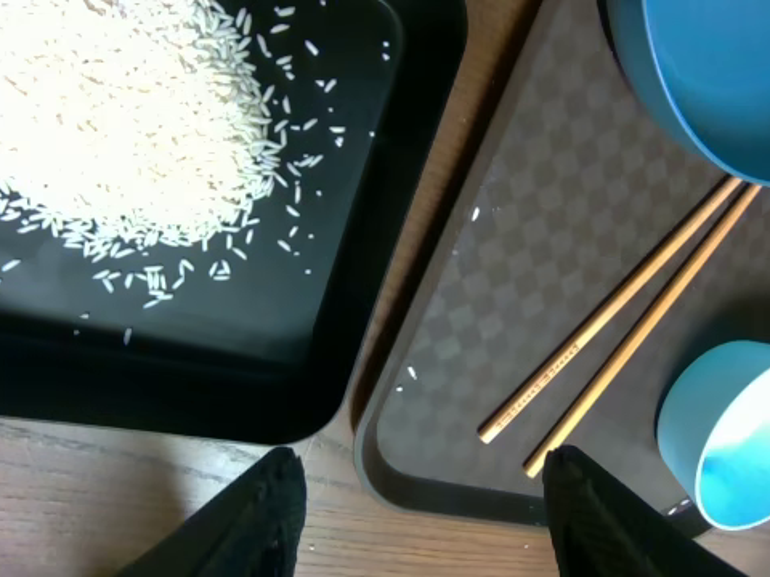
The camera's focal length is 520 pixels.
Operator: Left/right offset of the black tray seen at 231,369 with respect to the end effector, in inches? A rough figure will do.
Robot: 3 inches to the left
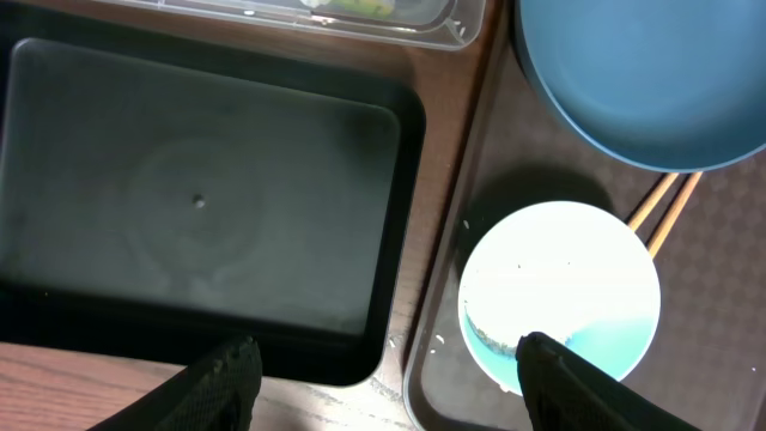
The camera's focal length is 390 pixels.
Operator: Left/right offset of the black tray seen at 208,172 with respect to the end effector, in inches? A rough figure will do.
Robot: 5 inches to the left
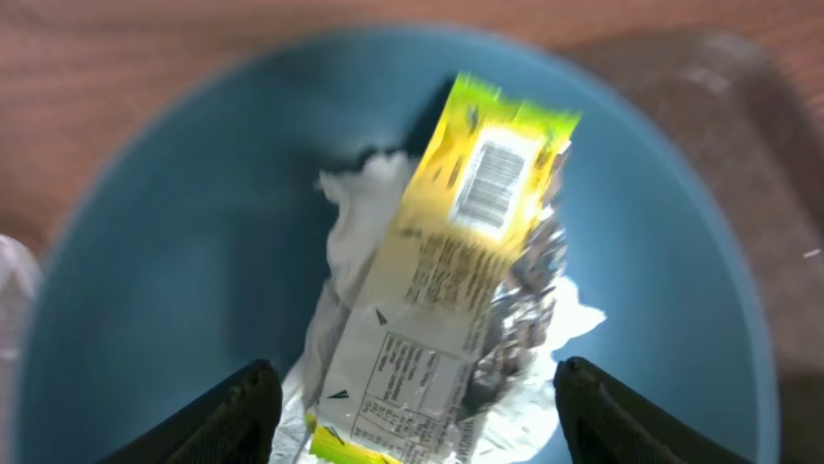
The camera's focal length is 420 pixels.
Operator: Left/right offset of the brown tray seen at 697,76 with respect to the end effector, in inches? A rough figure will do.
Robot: 6 inches to the right
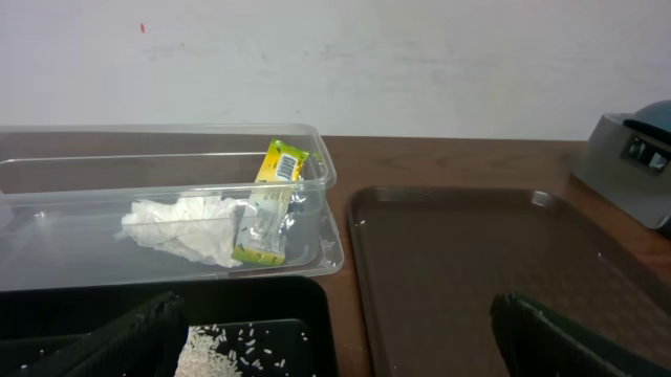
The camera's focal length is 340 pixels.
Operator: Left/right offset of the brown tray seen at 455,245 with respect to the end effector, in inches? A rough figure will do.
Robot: 5 inches to the right
